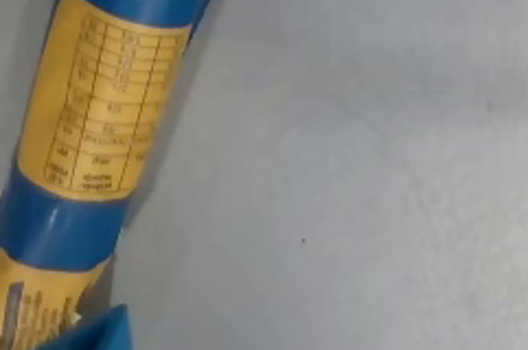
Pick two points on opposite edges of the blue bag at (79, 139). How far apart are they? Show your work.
True size ~ 3.2 cm
Opposite edges: (23, 120), (147, 162)
Apparent size = sqrt((147 - 23)**2 + (162 - 120)**2) = 131 px
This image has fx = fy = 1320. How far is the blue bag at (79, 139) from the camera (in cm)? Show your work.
Distance from the camera = focal length * true size / apparent size = 1320 * 3.2 / 131 = 32.2 cm
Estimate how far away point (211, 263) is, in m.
0.384
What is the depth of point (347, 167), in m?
0.371
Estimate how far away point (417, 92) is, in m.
0.362
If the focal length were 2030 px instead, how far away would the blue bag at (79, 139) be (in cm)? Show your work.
Distance from the camera = focal length * true size / apparent size = 2030 * 3.2 / 131 = 49.6 cm
